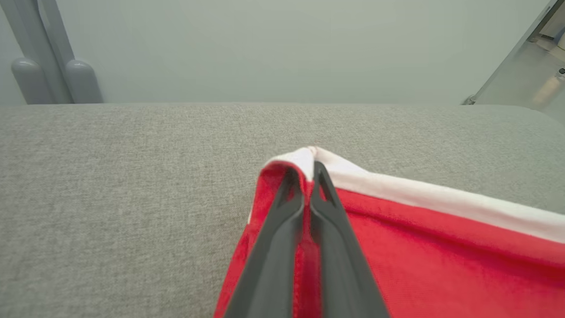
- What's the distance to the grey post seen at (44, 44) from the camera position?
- 0.370 m
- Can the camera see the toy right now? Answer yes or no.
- No
